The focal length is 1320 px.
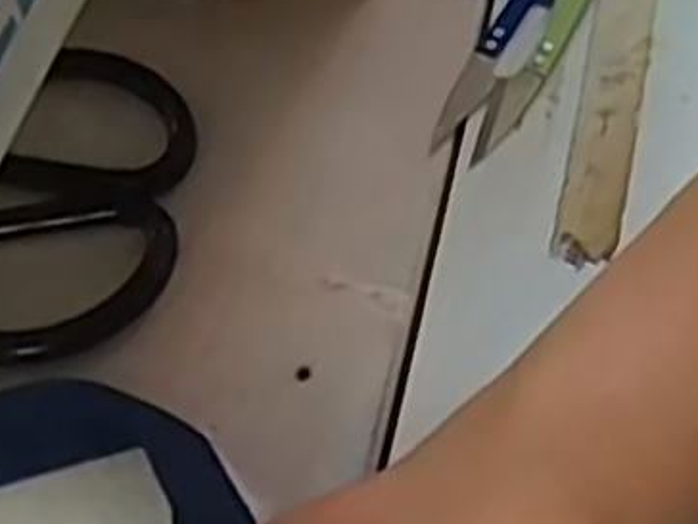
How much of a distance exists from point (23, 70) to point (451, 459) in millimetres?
125

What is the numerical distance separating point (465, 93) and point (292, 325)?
8.9cm

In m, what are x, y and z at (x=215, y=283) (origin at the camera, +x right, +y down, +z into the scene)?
(-0.037, 0.006, 0.374)

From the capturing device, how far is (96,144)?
39.4cm

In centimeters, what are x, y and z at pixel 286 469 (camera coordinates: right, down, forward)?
(-1.6, 5.3, 34.3)

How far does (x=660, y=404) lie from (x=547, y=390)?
0.98 inches

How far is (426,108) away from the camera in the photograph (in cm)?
39.2

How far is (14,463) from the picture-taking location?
0.351m

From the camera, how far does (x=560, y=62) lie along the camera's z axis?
1.296 ft

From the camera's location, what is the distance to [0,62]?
0.682 ft

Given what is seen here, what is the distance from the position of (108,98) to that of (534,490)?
0.641 ft

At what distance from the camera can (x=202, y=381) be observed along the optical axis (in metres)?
0.359

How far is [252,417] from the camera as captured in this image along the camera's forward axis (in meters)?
0.352

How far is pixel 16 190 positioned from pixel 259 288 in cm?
7.8

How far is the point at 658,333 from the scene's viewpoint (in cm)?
29.0

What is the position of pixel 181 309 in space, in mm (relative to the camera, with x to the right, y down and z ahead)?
(-46, 13, 370)

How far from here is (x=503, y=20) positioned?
40.5 centimetres
